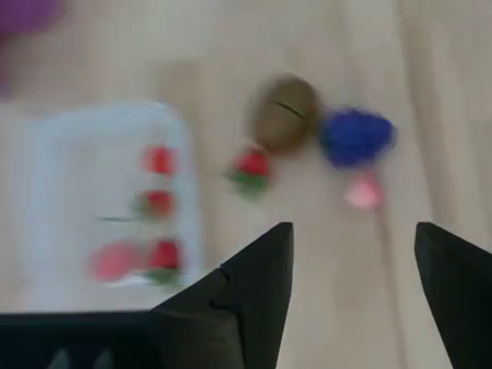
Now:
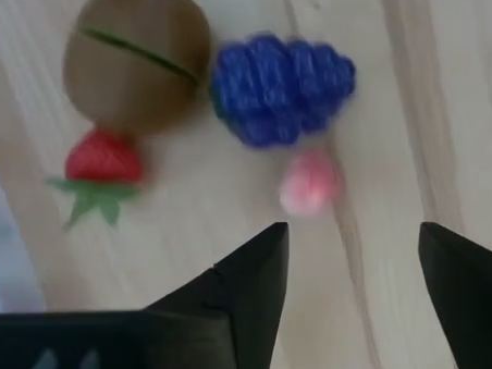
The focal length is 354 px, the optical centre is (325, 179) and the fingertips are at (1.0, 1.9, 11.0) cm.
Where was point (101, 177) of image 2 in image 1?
[252, 171]
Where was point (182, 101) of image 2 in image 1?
[299, 139]
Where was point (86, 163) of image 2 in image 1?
[250, 163]
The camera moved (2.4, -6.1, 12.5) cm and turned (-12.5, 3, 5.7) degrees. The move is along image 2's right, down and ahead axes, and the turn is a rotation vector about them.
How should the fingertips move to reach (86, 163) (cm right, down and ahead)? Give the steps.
Same point in image 1: (250, 163)
Lens distortion: small
With the camera's turn undone = (250, 163) rotated by (12.5, -3, -5.7) degrees = (222, 92)
Disparity in x = 222 − 86 = 136 px
Pixels from centre = 222 − 325 = -103 px
Depth = (focal length × move right − pixels from centre × move ahead) / disparity = (354 × 2.4 − (-103) × 12.5) / 136 = (849.6 − (-1287.5)) / 136 = 2137.1 / 136 = 15.7 cm
Right of the camera = (x − centre x) × depth / focal length = (86 − 325) × 15.7 / 354 = -10.6 cm
Down from the camera = (y − centre y) × depth / focal length = (163 − 179) × 15.7 / 354 = -0.7 cm
From the fingertips = (right, down, depth) − fingertips = (-10.6, -0.7, 15.7) − (1.0, 1.9, 11.0) = (-11.6, -2.6, 4.7) cm
Between the fingers? no
